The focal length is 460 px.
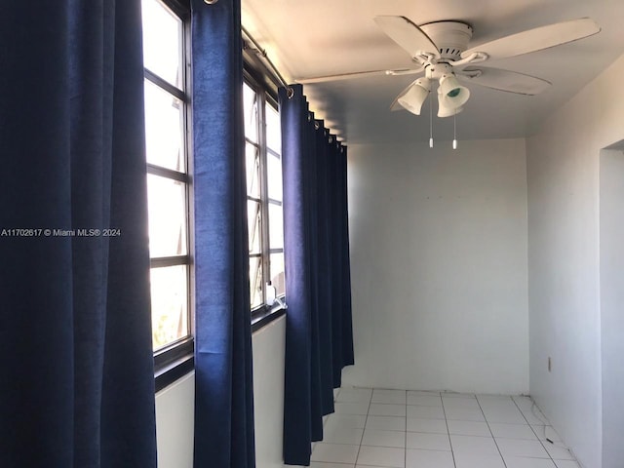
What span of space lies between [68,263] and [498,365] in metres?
4.37

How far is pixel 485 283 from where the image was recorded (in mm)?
4371

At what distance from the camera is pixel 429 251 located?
4.47 m

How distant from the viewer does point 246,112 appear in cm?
248

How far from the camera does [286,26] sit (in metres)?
2.00

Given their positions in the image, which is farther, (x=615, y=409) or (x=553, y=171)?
(x=553, y=171)

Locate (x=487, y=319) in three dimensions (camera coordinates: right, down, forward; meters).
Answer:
(1.64, 0.80, 4.36)

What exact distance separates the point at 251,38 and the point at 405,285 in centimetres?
313

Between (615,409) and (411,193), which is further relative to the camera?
(411,193)

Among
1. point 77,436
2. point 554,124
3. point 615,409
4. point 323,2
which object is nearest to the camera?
point 77,436

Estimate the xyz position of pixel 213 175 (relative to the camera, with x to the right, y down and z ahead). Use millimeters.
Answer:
(-316, -188, 1484)

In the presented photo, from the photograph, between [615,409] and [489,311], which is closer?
[615,409]

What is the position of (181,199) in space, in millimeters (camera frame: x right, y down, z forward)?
(-470, -125, 1677)

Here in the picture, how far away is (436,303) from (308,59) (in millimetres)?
2865

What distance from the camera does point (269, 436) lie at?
2365mm

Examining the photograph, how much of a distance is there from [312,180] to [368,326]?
2.14 metres

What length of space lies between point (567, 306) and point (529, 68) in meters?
1.69

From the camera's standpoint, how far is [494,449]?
319 centimetres

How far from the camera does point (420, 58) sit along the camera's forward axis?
1.85m

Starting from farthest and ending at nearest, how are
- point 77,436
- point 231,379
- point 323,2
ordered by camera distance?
point 323,2, point 231,379, point 77,436

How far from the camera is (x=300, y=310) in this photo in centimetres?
254

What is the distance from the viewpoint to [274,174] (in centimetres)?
297

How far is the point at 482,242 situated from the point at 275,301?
2554 mm
